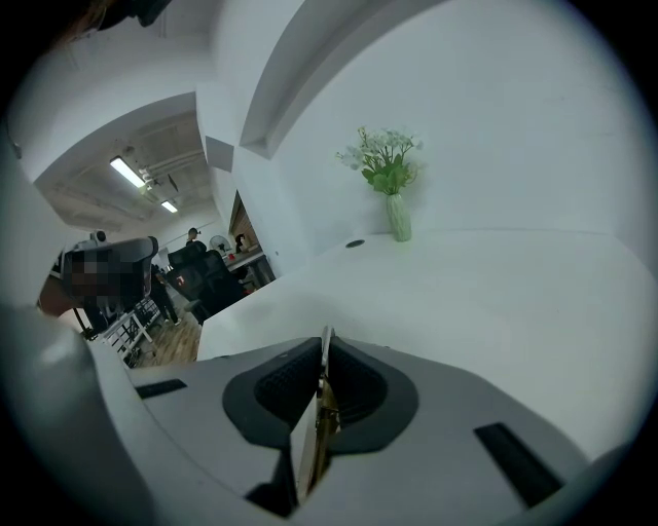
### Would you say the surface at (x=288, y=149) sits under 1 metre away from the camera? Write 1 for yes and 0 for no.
1

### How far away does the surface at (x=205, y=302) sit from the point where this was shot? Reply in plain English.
About 1.071 metres from the camera.

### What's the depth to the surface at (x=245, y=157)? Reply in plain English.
Close to 0.812 metres.

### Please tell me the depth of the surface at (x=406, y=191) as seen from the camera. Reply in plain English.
0.408 metres from the camera.

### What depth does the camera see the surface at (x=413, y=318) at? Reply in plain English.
I'd estimate 0.187 metres.

